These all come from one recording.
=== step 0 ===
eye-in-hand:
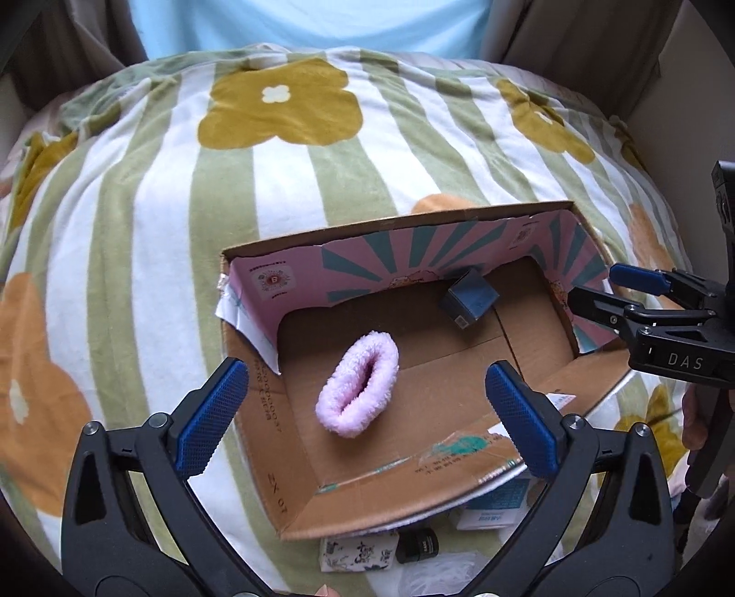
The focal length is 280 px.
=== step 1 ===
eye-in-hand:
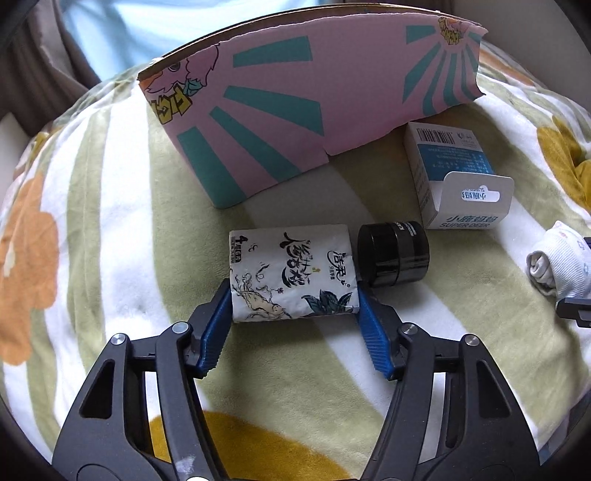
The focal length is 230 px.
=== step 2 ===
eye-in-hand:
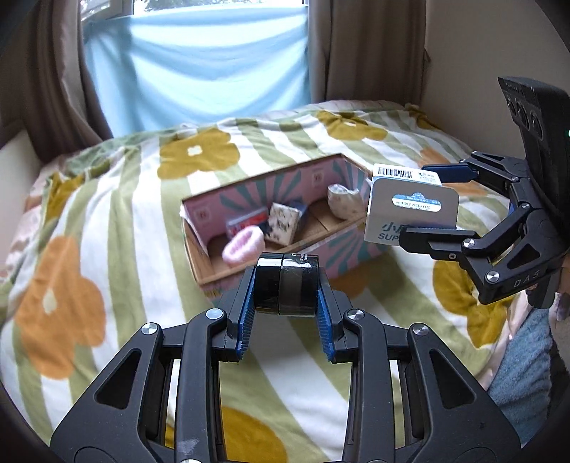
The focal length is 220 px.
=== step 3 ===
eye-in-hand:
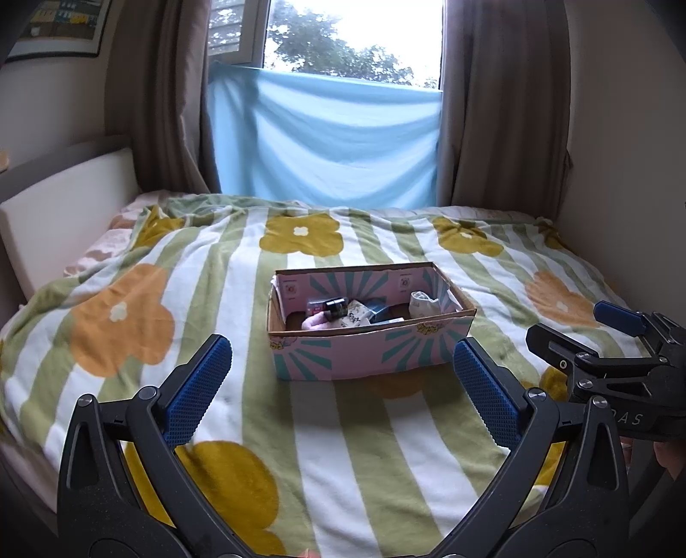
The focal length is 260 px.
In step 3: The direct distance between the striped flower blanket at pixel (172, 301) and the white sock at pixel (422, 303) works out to four hundred ninety-four millimetres.
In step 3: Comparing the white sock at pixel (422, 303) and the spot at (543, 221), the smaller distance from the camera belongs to the white sock at pixel (422, 303).
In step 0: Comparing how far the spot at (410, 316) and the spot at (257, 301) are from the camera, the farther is the spot at (410, 316).
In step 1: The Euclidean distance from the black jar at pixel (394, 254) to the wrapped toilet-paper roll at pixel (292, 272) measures fifty millimetres.
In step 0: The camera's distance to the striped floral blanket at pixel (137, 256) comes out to two hundred seven millimetres.
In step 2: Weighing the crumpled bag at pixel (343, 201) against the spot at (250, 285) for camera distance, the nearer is the spot at (250, 285).
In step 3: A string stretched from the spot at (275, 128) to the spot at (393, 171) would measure five hundred ninety-eight millimetres.
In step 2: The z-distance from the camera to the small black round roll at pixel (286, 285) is one hundred four millimetres.
